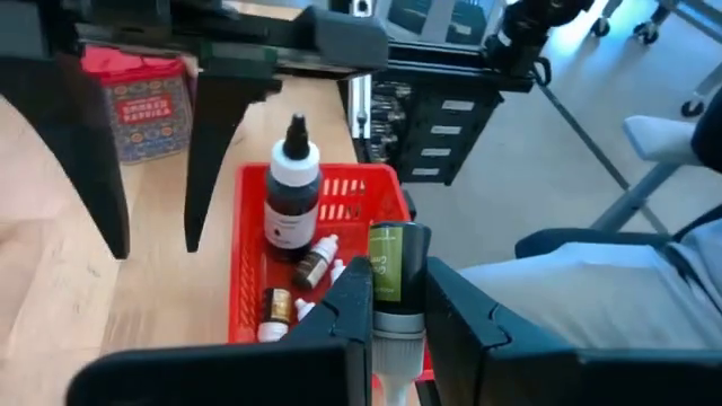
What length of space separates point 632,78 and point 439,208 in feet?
7.836

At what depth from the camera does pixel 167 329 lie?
224mm

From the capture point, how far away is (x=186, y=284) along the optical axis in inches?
9.63

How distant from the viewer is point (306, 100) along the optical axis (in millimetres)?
403

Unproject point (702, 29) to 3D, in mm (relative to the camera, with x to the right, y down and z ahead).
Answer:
(2489, -1304, 2671)

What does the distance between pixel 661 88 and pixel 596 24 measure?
93.4 cm

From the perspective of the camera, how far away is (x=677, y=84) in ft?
9.307

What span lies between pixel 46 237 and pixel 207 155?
19.3cm

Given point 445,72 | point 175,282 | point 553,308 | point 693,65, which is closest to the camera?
point 175,282

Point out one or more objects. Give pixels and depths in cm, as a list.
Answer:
- small green-labelled bottle (393, 271): 9.4 cm

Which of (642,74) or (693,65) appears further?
(693,65)

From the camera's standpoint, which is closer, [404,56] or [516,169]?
[404,56]

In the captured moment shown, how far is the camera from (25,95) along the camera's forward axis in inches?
4.28

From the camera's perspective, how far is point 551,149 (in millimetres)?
1935

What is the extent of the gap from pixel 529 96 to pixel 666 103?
117.4cm

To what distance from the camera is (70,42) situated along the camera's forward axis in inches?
4.68

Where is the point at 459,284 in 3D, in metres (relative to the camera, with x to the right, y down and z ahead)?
(0.022, 0.018, 0.085)

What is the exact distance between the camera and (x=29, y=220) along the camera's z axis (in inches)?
9.90
